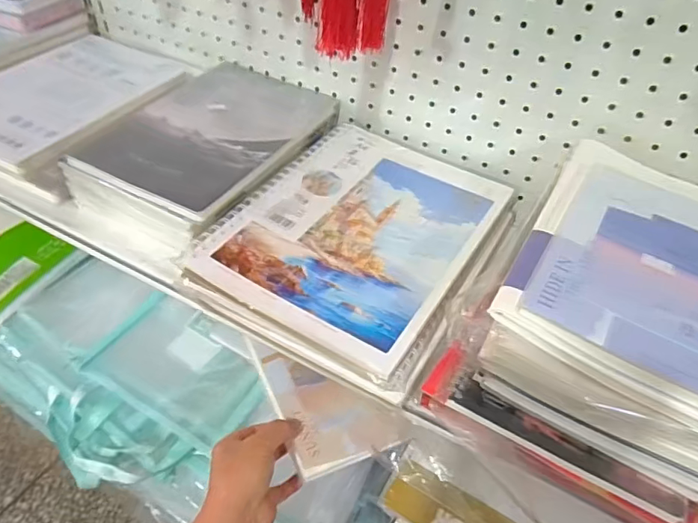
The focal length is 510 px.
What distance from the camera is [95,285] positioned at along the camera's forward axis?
0.716 metres

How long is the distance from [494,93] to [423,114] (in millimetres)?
86

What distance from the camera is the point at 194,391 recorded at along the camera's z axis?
62.0 centimetres

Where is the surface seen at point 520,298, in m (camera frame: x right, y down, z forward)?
(0.112, 0.026, 0.334)

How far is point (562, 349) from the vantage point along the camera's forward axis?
0.326m

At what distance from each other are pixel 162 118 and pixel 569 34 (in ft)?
1.391

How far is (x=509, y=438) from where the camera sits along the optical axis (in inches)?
14.96

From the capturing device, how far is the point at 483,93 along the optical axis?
546mm

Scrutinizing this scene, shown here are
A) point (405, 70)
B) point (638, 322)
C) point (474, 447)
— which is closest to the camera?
point (638, 322)

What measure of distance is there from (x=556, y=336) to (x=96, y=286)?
2.045 ft

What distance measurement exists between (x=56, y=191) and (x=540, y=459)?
567mm

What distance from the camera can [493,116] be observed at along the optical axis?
0.555m

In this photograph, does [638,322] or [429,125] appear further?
[429,125]

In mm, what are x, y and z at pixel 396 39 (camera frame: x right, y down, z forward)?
(50, -229, 560)

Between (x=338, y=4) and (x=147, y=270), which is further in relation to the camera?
(x=147, y=270)

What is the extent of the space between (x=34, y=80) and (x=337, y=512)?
62.5cm

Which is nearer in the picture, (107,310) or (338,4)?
(338,4)

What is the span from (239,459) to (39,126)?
0.416m

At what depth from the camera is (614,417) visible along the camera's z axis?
0.342 m

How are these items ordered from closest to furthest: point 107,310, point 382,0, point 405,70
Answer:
point 382,0
point 405,70
point 107,310

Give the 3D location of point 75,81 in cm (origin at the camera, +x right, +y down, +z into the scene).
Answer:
(-33.0, -21.4, 64.1)

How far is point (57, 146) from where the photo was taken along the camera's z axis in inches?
21.39

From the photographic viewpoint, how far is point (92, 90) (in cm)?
62.6
